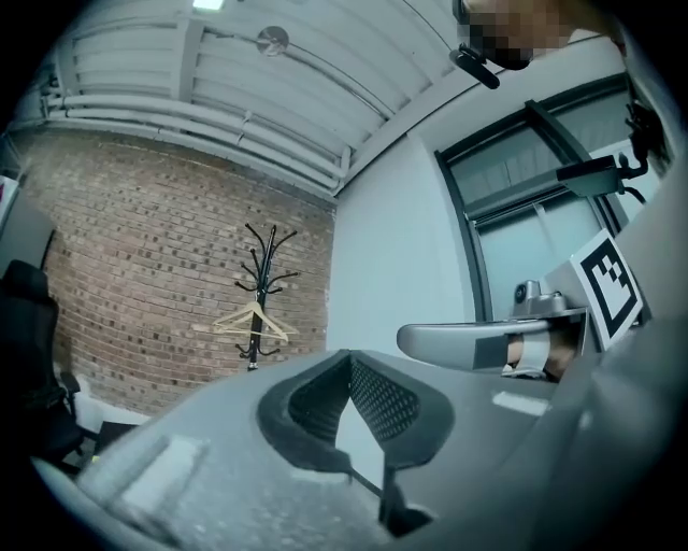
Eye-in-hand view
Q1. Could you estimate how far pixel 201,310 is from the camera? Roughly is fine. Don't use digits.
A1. eighty-seven centimetres

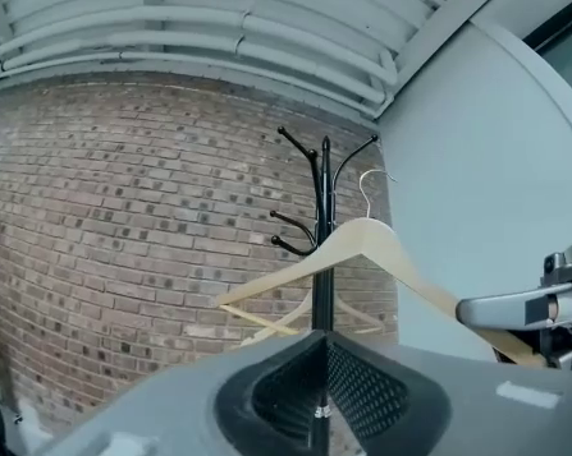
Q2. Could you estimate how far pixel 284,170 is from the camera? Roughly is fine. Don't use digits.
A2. one hundred one centimetres

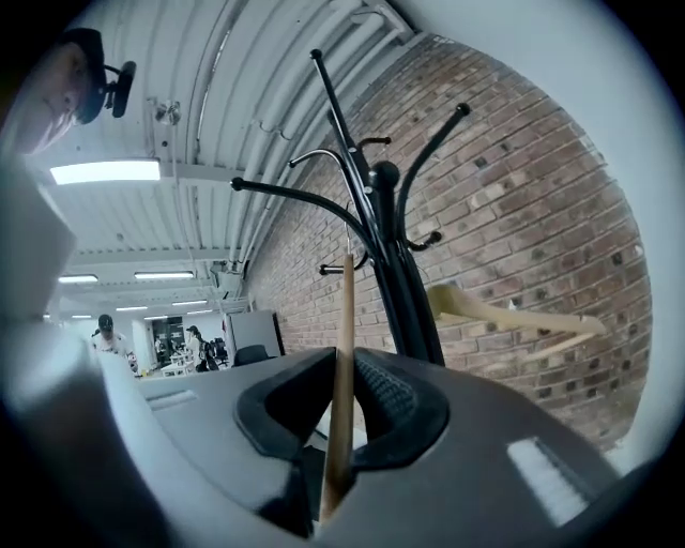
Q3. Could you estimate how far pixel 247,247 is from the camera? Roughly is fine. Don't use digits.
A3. two hundred eighteen centimetres

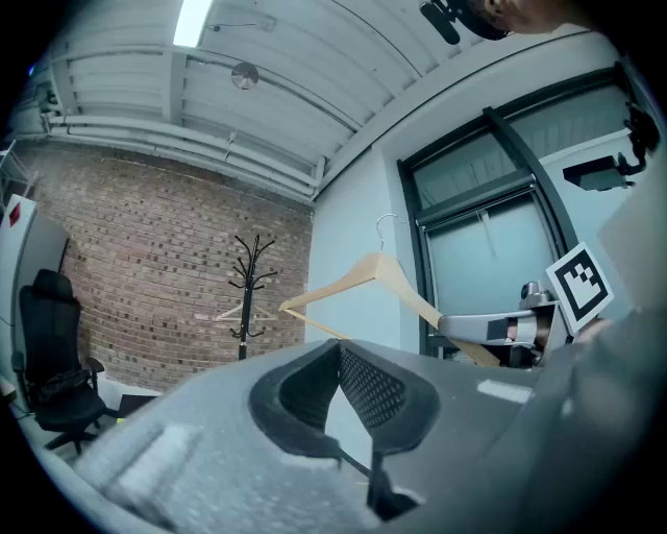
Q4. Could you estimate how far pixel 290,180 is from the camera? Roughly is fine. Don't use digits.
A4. one hundred forty-nine centimetres

